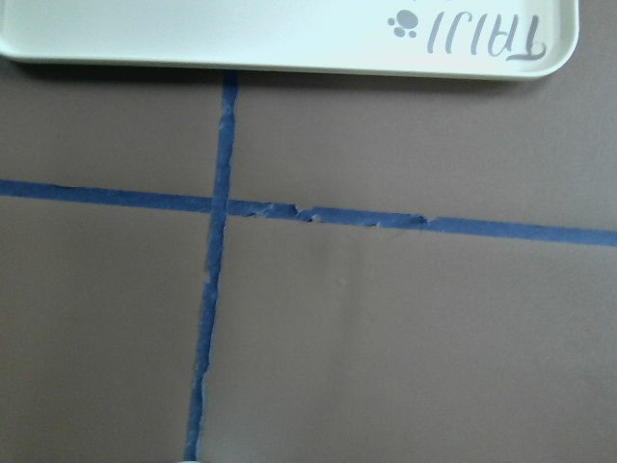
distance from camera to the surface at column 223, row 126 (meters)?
Approx. 0.283 m
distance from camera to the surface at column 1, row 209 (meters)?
Approx. 0.274 m
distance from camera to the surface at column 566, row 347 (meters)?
Approx. 0.281 m
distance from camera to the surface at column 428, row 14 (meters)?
Approx. 0.291 m
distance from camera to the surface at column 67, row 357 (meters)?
Approx. 0.270 m
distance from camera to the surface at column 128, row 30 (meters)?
Approx. 0.282 m
